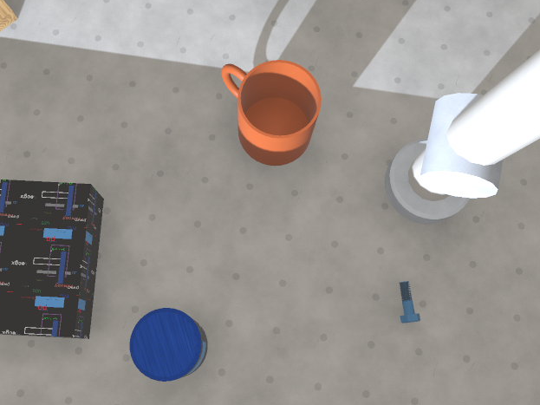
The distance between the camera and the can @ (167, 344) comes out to 23.2 inches.
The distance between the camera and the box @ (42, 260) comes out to 25.8 inches.
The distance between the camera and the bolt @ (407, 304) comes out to 28.2 inches.
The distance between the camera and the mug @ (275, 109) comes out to 30.4 inches.
